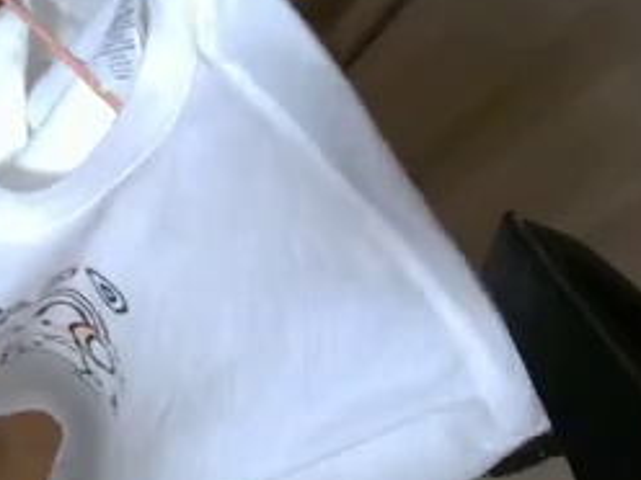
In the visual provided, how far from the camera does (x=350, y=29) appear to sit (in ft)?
3.51

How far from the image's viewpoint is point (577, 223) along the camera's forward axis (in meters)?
0.96

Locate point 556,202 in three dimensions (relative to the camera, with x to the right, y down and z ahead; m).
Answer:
(0.241, -0.038, 0.969)

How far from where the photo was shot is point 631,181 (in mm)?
892

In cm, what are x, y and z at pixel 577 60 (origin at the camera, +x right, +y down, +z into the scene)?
(23.7, -17.0, 88.4)

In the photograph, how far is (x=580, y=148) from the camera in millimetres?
917

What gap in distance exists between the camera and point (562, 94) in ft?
2.99

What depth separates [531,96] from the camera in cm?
94.5

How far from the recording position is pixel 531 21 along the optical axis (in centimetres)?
91.2

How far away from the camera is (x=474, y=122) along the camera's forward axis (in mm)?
1022

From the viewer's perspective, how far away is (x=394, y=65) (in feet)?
3.52
